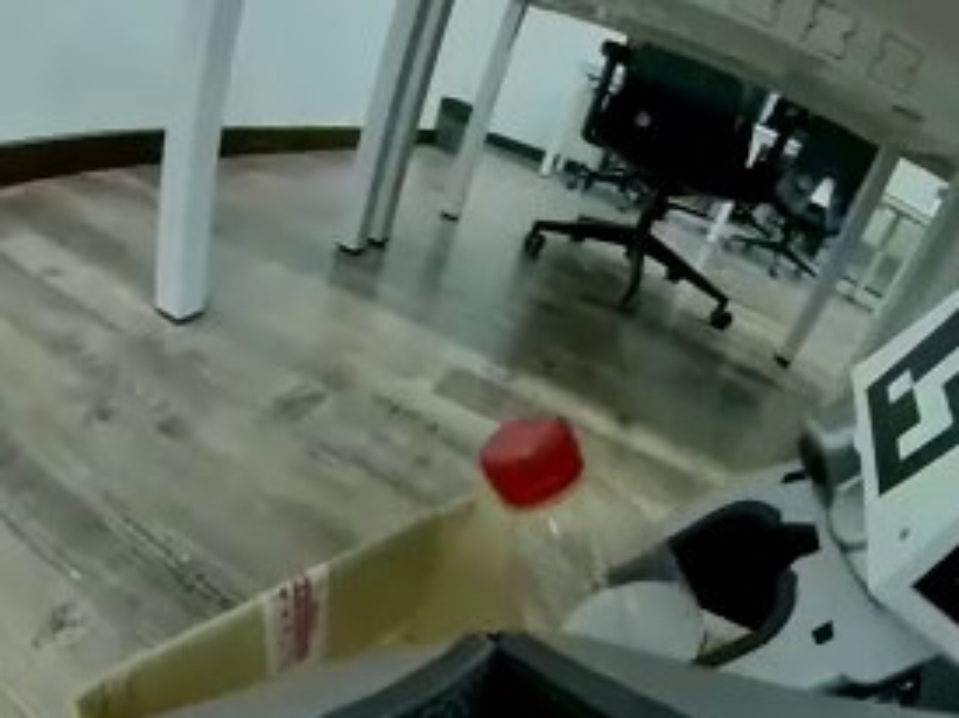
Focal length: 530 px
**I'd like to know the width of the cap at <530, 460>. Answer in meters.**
0.031 m.

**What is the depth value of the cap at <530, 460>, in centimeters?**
15.6 cm.

